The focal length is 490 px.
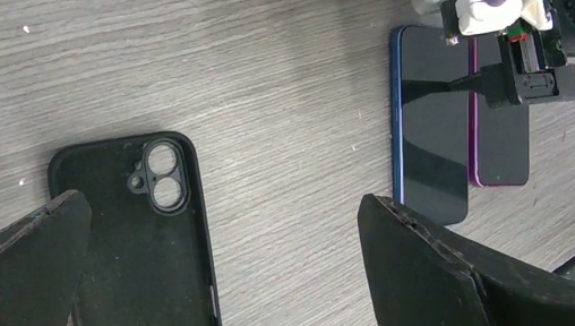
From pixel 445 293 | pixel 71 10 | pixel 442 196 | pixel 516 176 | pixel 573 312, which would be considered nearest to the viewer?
pixel 573 312

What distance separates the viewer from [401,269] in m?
0.12

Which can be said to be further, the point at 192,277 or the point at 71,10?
the point at 192,277

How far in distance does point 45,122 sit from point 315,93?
0.534 feet

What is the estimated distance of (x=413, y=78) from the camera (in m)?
0.35

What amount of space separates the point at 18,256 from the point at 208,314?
0.19 m

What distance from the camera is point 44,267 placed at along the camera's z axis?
0.11 m

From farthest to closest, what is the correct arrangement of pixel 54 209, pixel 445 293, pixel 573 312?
pixel 54 209
pixel 445 293
pixel 573 312

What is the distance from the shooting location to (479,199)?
409mm

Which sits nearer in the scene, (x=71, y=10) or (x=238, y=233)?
(x=71, y=10)

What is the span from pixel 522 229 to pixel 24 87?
0.40 meters

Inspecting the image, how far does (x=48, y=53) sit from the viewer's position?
0.23 meters

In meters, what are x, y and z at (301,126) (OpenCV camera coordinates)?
(0.008, -0.023, 0.309)

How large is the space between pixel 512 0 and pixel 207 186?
0.17 metres

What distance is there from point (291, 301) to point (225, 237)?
64mm

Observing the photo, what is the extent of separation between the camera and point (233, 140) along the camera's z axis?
11.15 inches

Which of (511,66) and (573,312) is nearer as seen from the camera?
(573,312)

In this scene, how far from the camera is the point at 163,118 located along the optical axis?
25.9 cm

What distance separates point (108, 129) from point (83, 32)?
0.05 m

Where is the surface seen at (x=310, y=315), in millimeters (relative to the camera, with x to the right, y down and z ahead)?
(14, 97, 320)

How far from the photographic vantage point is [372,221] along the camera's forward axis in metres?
0.14

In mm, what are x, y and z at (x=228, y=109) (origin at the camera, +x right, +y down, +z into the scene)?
(-35, -31, 280)

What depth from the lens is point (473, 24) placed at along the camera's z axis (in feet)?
0.68
